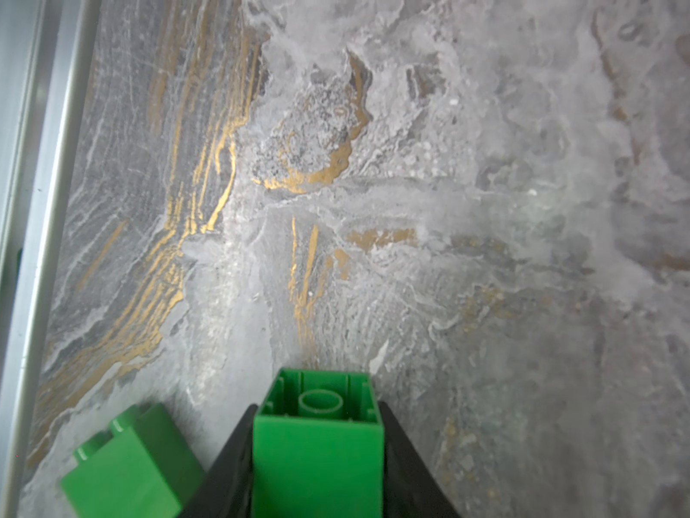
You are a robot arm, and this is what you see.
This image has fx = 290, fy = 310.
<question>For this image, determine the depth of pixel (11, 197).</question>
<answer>10.0 centimeters</answer>
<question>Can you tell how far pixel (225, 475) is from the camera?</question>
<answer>6.2 centimeters</answer>
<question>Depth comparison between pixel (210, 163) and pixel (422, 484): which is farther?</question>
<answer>pixel (210, 163)</answer>
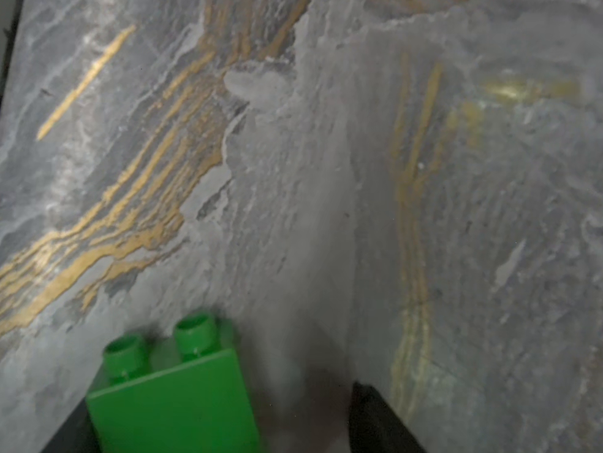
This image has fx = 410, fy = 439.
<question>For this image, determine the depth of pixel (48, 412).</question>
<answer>9.3 centimeters</answer>
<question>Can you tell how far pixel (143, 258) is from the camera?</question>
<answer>9.2 centimeters</answer>
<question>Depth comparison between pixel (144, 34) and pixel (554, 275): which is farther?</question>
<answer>pixel (554, 275)</answer>
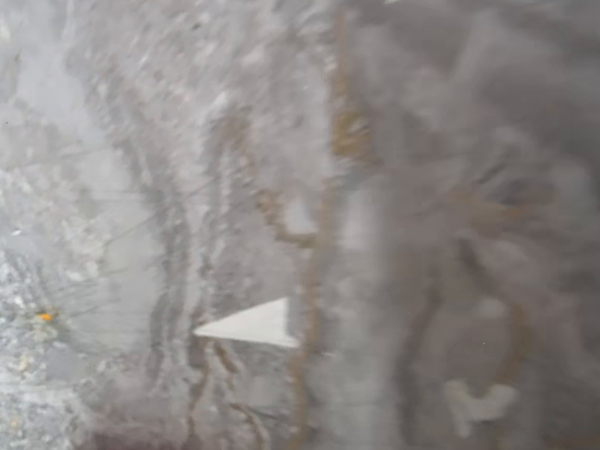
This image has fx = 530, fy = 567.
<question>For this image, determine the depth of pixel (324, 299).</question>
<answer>11.1 centimeters</answer>
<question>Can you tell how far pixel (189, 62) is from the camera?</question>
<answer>9.7 centimeters</answer>
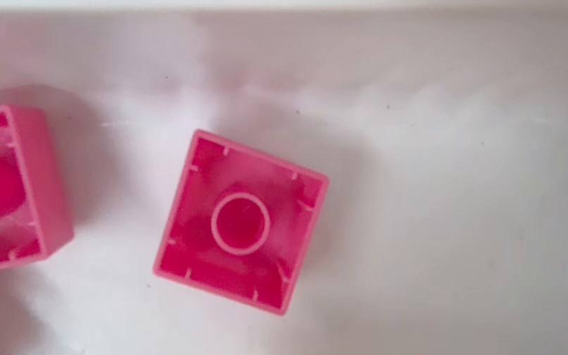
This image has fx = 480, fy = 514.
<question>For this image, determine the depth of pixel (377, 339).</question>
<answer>13.7 centimeters</answer>
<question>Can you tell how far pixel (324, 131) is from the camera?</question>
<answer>12.9 centimeters</answer>
